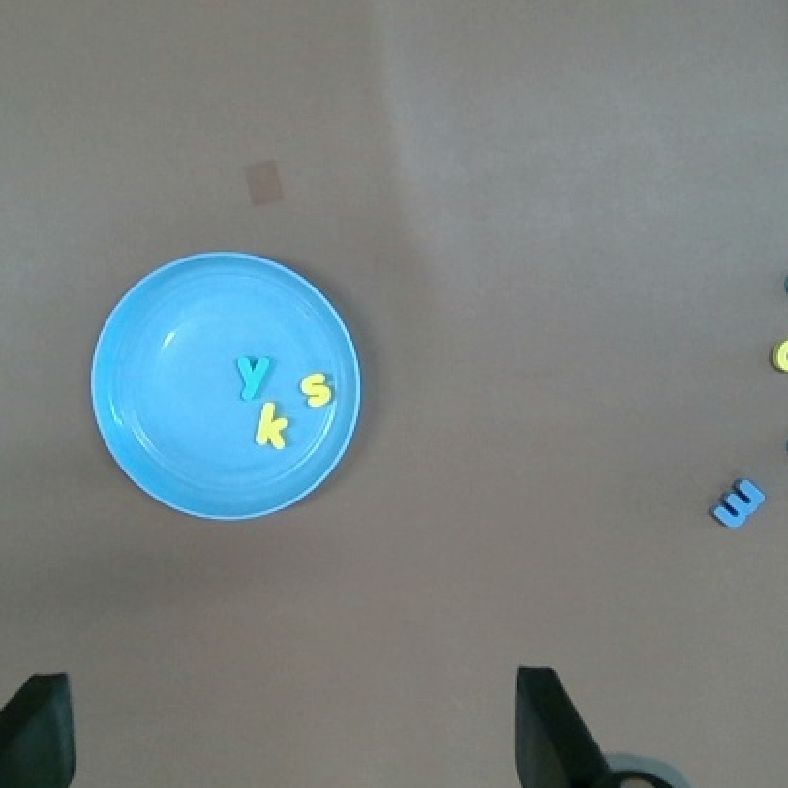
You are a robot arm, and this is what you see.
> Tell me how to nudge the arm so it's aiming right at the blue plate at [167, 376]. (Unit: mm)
left by 124mm, then up by 45mm
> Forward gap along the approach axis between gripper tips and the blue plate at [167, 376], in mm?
roughly 408mm
